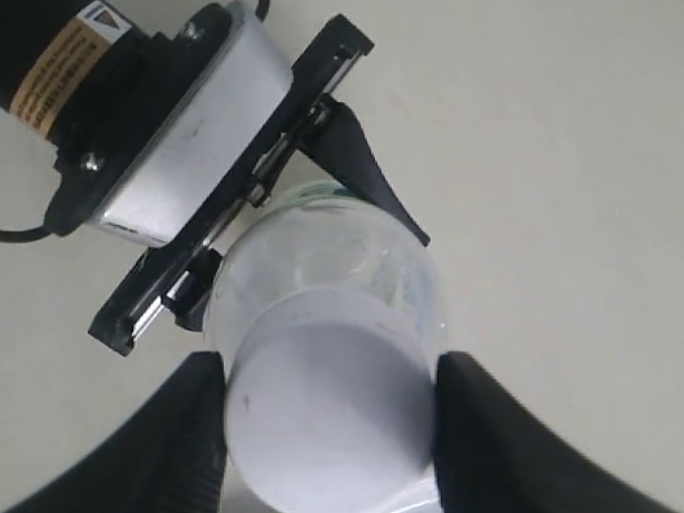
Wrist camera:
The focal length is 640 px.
- What's the camera depth reading for the point at column 405, row 481? Roughly is fine.
- Somewhere near 3 inches.
- What's the camera-distance offset of the point at column 471, row 116 beyond the point at column 21, row 464? Roughly is fine.
- 3 inches more distance.
- whether the point at column 265, row 489 is farther from the viewer than the point at column 601, row 418
- nope
- What's the camera's distance to the point at column 36, row 75? Roughly is fine.
- It's roughly 8 inches from the lens.
- Tell me the distance from the camera to the point at column 520, row 12. Roughly is fine.
- It's about 16 inches away.
